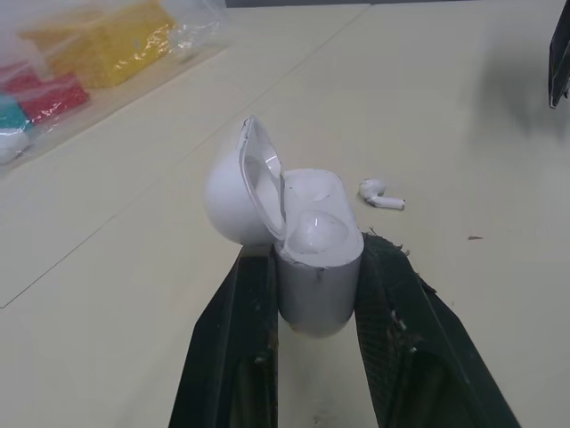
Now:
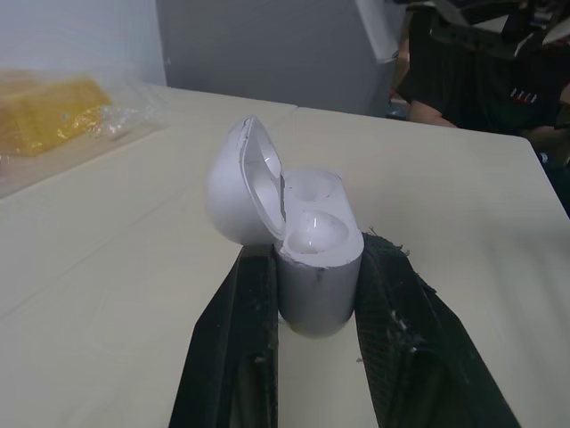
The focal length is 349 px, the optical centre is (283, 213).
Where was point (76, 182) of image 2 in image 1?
[156, 102]
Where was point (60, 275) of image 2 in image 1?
[155, 184]
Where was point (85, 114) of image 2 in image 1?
[156, 34]
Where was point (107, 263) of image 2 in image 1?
[196, 172]
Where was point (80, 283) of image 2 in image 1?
[175, 191]
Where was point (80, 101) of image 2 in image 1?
[149, 21]
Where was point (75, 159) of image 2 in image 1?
[152, 80]
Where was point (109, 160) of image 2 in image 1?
[184, 78]
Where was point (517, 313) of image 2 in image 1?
out of view
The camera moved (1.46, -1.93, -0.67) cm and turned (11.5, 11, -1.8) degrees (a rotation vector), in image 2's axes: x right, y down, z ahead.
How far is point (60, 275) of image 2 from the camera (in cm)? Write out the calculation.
Same point in image 1: (155, 184)
Lens distortion: small
With the camera's turn undone = (155, 184) rotated by (-11.5, -11, 1.8) degrees = (71, 250)
Disparity in y = 250 - 275 = -25 px
Pixels from centre = 250 - 213 = 37 px
Depth = (focal length × move down - pixels from centre × move ahead) / disparity = (349 × (-1.93) - 37 × (-0.67)) / (-25) = (-673.57 - (-24.79)) / (-25) = -648.78 / (-25) = 26.0 cm
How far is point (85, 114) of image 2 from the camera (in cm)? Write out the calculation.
Same point in image 1: (156, 34)
Lens distortion: small
With the camera's turn undone = (156, 34) rotated by (-11.5, -11, 1.8) degrees = (93, 99)
Disparity in y = 99 - 114 = -15 px
Pixels from centre = 99 - 213 = -114 px
Depth = (focal length × move down - pixels from centre × move ahead) / disparity = (349 × (-1.93) - (-114) × (-0.67)) / (-15) = (-673.57 - 76.38) / (-15) = -749.95 / (-15) = 50.0 cm
